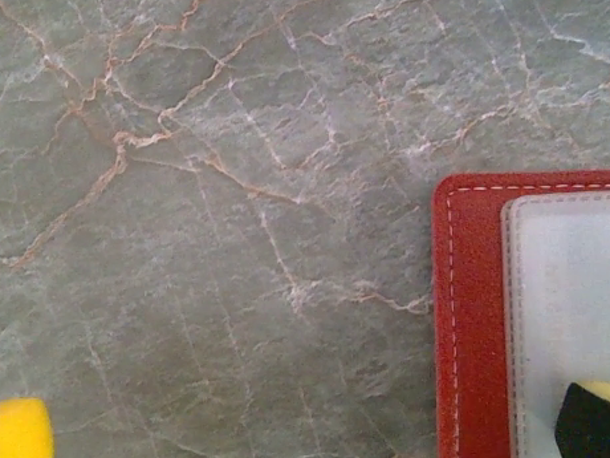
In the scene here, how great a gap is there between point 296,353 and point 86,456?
0.057 metres

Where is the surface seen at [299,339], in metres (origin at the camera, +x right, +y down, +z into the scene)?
(-0.001, 0.024, 0.113)

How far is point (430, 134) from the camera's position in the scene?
0.108m

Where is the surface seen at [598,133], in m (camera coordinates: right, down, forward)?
(0.058, -0.019, 0.102)

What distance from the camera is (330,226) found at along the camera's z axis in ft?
0.367

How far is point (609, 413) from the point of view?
8.0 cm

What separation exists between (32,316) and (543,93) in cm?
12.5

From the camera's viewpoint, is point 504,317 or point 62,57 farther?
point 62,57

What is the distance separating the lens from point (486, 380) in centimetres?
10.4

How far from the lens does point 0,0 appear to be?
12.7 centimetres

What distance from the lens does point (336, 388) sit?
0.365 feet

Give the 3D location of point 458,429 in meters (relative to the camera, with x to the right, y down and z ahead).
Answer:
(0.031, 0.040, 0.105)

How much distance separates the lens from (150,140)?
12.0cm

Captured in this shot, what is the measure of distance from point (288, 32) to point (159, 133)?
3.7cm

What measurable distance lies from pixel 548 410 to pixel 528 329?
17mm

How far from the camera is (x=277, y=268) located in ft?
0.374

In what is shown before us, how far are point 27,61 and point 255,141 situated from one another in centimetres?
6.3

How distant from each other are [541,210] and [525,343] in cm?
2.6

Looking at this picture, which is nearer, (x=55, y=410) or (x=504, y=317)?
(x=504, y=317)

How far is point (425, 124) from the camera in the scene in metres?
0.108
